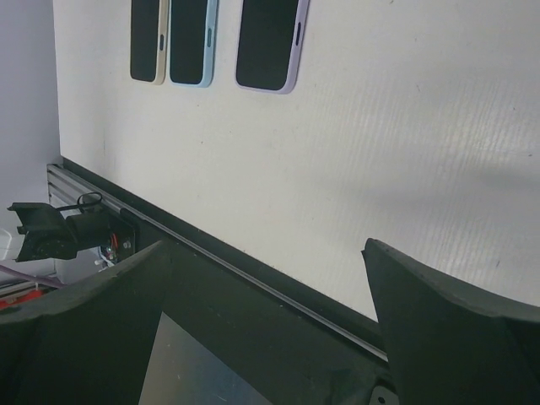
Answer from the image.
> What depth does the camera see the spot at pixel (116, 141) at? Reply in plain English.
Roughly 54.5 centimeters.
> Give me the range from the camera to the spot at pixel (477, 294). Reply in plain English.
Roughly 8.4 centimeters.
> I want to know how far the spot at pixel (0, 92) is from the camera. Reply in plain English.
Looks like 67.3 centimeters.
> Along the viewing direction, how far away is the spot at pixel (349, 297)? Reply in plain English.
It's 30.9 centimeters away.
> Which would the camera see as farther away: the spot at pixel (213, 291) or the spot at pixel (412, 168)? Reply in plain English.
The spot at pixel (213, 291) is the more distant one.
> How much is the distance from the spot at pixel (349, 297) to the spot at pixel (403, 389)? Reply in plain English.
Close to 20.6 centimeters.
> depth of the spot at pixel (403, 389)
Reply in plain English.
The camera is 10.6 centimeters from the spot at pixel (403, 389).
